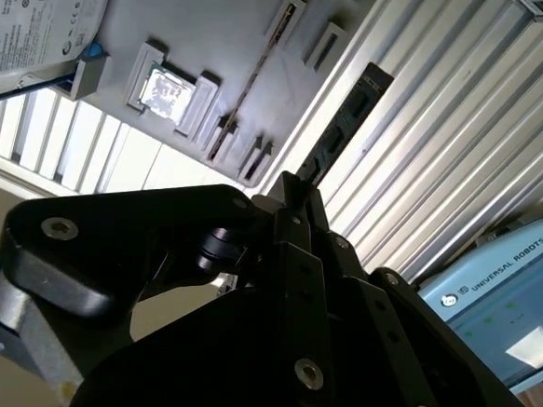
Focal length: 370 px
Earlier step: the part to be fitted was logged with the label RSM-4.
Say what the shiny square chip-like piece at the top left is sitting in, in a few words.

a grey holder

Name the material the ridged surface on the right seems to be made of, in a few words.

silvery metal, likely aluminium

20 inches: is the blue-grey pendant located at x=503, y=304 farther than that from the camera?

nope

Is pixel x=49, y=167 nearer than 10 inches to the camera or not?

nope

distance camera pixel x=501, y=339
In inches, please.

15.9 inches

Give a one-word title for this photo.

Workcell

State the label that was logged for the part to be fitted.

RSM-4

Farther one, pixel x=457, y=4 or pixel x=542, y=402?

pixel x=542, y=402

